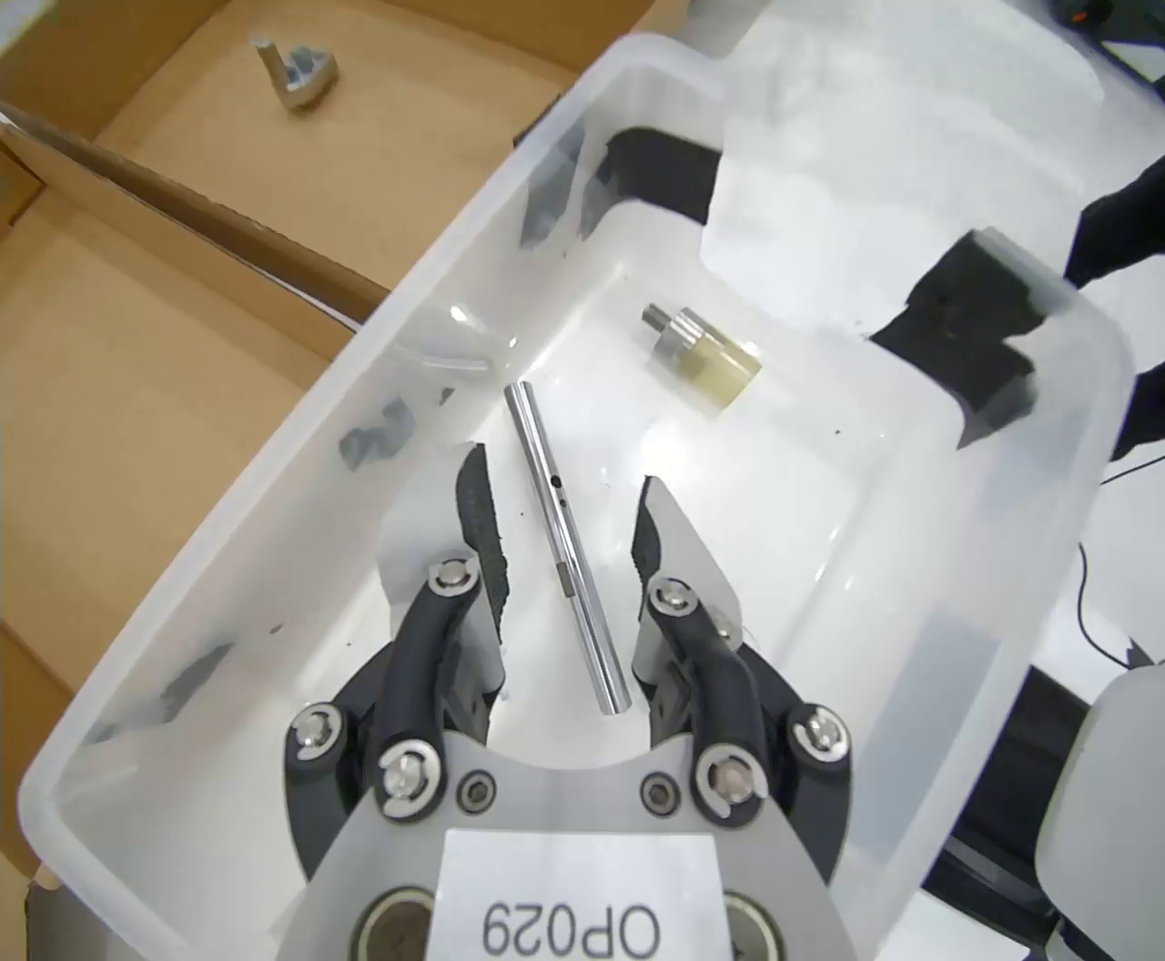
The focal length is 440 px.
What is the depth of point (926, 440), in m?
0.214
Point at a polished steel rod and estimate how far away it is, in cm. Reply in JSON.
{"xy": [564, 547], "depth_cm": 19.7}
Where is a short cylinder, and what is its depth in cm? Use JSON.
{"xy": [705, 357], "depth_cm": 20.2}
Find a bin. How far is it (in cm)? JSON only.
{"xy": [657, 54], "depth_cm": 14.0}
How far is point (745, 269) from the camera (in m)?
0.225
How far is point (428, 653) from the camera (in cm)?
7.4
